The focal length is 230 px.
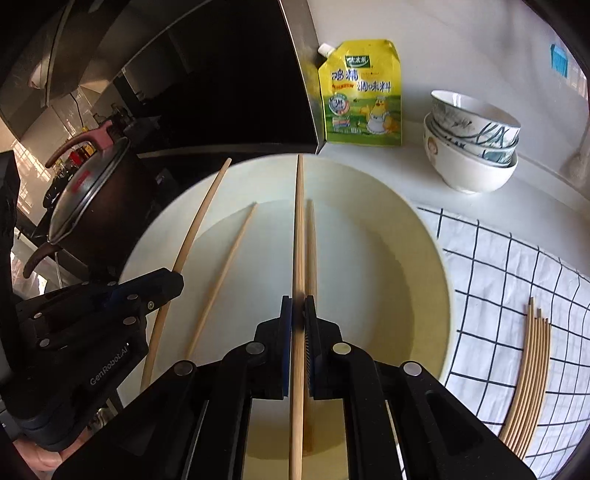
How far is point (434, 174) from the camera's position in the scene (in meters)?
0.27

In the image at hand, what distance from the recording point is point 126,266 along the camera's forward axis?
18.9 centimetres

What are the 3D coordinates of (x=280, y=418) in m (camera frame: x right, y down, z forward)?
(-0.012, 0.128, 0.140)

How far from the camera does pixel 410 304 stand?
167mm

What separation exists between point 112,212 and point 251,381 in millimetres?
263

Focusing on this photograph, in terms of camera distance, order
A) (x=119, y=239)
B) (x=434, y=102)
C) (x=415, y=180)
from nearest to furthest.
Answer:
(x=434, y=102)
(x=119, y=239)
(x=415, y=180)

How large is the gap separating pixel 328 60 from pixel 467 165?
24.2cm

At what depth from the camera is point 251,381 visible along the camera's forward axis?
68mm

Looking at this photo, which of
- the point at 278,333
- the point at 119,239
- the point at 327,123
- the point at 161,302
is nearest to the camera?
the point at 278,333

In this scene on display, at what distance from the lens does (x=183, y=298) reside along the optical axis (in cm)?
22.0

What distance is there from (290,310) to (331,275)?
9.7cm

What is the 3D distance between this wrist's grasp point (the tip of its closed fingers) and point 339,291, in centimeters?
6.8

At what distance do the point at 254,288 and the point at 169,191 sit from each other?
0.22 metres

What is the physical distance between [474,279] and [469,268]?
0.041ft

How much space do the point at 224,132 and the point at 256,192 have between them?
232 mm

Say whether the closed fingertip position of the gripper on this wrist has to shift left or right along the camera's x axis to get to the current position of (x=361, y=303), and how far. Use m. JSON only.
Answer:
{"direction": "right", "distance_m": 0.052}

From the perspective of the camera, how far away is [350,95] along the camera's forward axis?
0.27 metres

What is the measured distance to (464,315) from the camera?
0.17m

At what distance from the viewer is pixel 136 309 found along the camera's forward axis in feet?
0.30

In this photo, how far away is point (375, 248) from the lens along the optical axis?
0.20m

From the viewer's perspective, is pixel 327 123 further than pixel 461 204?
Yes

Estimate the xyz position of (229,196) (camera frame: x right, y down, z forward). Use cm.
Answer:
(-7.6, -6.4, 24.7)

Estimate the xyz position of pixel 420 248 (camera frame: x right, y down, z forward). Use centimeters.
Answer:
(9.0, -0.2, 14.8)

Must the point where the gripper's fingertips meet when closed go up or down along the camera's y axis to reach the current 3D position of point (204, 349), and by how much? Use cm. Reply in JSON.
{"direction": "down", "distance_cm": 5.4}

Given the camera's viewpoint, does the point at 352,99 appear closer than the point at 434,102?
No

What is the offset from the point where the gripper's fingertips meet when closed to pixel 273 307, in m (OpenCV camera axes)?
(-0.021, 0.012, 0.064)

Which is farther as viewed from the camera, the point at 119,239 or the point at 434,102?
the point at 119,239
